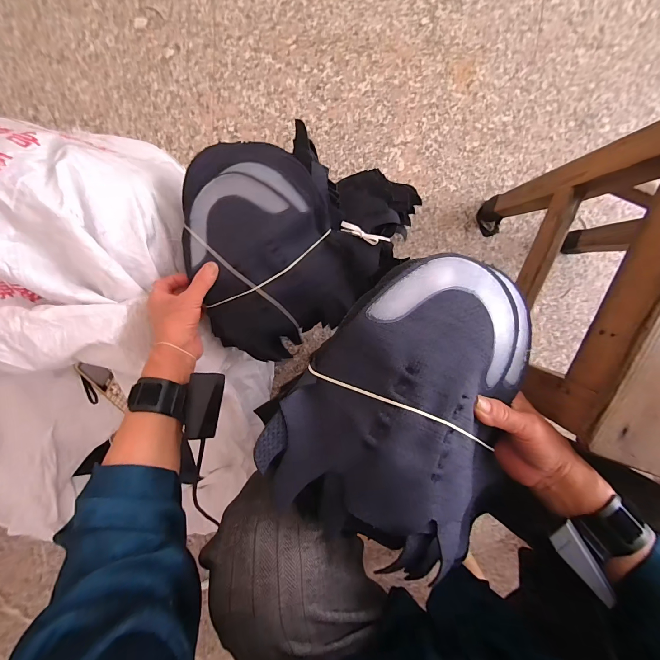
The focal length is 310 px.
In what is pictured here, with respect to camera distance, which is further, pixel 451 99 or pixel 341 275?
pixel 451 99

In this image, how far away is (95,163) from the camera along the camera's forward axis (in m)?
0.389

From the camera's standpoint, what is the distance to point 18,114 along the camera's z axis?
22.52 inches

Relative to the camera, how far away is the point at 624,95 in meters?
0.618

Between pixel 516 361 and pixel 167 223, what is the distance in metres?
0.475

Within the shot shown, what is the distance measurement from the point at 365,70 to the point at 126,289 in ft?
1.894

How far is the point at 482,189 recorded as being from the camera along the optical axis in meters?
0.632

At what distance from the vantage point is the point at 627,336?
0.265 meters

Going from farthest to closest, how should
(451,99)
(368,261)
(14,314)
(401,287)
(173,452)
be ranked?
(451,99), (368,261), (14,314), (173,452), (401,287)

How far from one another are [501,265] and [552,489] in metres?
0.490

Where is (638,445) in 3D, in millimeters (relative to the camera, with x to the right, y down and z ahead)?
(267, 99, 270)

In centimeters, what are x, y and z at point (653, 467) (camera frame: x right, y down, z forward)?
(28.2, 11.9, 27.2)

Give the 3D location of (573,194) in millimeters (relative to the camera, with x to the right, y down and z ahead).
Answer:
(309, -171, 396)

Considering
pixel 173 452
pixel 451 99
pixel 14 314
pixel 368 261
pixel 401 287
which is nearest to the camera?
pixel 401 287

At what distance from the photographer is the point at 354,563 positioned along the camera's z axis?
32.5cm

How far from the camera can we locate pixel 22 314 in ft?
1.205

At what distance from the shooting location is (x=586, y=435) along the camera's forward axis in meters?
0.268

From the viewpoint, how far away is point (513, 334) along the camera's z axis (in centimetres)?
27.3

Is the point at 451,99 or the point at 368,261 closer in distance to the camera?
the point at 368,261

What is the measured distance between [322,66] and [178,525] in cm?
75.0

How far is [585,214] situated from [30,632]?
37.80 inches

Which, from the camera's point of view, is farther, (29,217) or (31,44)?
(31,44)

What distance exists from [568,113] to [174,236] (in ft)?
2.540
